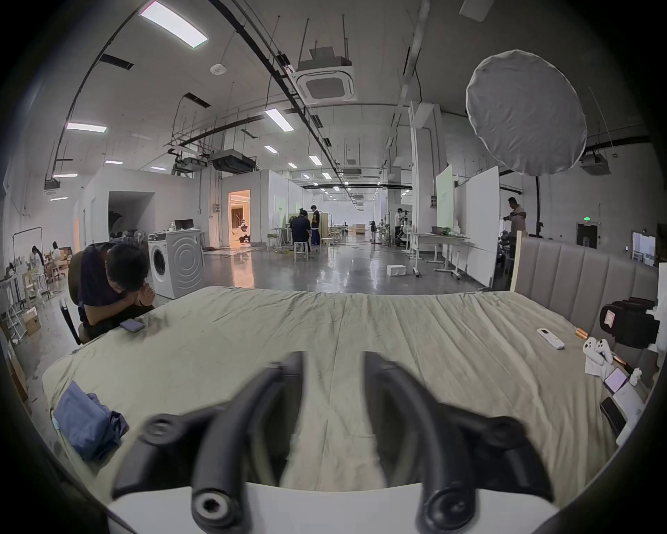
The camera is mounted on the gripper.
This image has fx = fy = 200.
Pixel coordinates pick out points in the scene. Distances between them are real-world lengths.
[INFO] the point at (312, 253) / the point at (338, 191) distance: 3.12 m
[INFO] depth order the point at (438, 255) vs the point at (338, 191) - farther: the point at (338, 191)
[INFO] deeper of the point at (403, 356) and the point at (394, 135): the point at (394, 135)
[INFO] the point at (312, 253) observed depth: 5.65 m
[INFO] the point at (163, 241) z-depth: 1.75 m
[INFO] range to the point at (304, 259): 4.76 m
